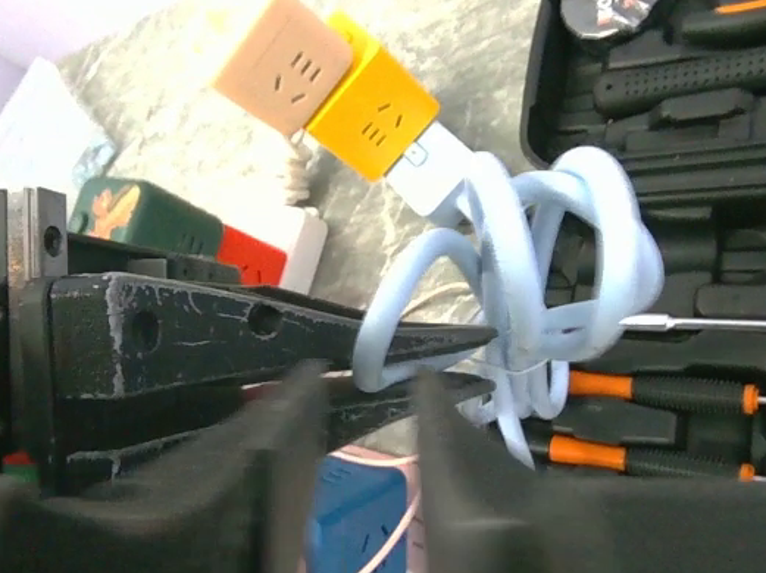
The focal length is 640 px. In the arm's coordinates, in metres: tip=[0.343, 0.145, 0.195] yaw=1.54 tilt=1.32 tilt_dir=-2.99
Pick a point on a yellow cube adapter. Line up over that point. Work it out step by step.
Yellow cube adapter: at (378, 109)
Spot straight below the gripper: (378, 381)
Offset right in the image ≈ -0.077 m
Offset up in the image ≈ 0.182 m
Image right, in the arm's axes = (cos(yaw), sin(yaw)) = (cos(1.54), sin(1.54)) = (0.031, 1.000)
Image up, in the arm's axes = (-sin(yaw), cos(yaw)) = (-1.000, 0.031)
Move = offset right × image right + offset up × image up = -0.077 × (0.031, 1.000) + 0.182 × (-1.000, 0.031) = (-0.184, -0.071) m
Goal = tip + move = (0.343, 0.145) + (-0.184, -0.071) = (0.159, 0.074) m
Distance to move = √((-0.184)² + (-0.071)²) = 0.197 m
Already lined up (within 0.02 m)? 0.197 ≥ 0.02, so no
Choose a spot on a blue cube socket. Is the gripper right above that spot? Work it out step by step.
Blue cube socket: at (360, 491)
Spot straight below the gripper: (378, 381)
Offset right in the image ≈ -0.089 m
Offset up in the image ≈ -0.013 m
Image right, in the arm's axes = (cos(yaw), sin(yaw)) = (cos(1.54), sin(1.54)) = (0.031, 1.000)
Image up, in the arm's axes = (-sin(yaw), cos(yaw)) = (-1.000, 0.031)
Move = offset right × image right + offset up × image up = -0.089 × (0.031, 1.000) + (-0.013) × (-1.000, 0.031) = (0.010, -0.089) m
Goal = tip + move = (0.343, 0.145) + (0.010, -0.089) = (0.353, 0.056) m
Distance to move = √(0.010² + (-0.089)²) = 0.090 m
Lined up (within 0.02 m)? 0.090 ≥ 0.02, so no
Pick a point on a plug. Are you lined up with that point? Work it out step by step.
Plug: at (287, 65)
Spot straight below the gripper: (378, 381)
Offset right in the image ≈ -0.091 m
Offset up in the image ≈ 0.179 m
Image right, in the arm's axes = (cos(yaw), sin(yaw)) = (cos(1.54), sin(1.54)) = (0.031, 1.000)
Image up, in the arm's axes = (-sin(yaw), cos(yaw)) = (-1.000, 0.031)
Move = offset right × image right + offset up × image up = -0.091 × (0.031, 1.000) + 0.179 × (-1.000, 0.031) = (-0.182, -0.085) m
Goal = tip + move = (0.343, 0.145) + (-0.182, -0.085) = (0.161, 0.060) m
Distance to move = √((-0.182)² + (-0.085)²) = 0.201 m
Lined up (within 0.02 m)? 0.201 ≥ 0.02, so no
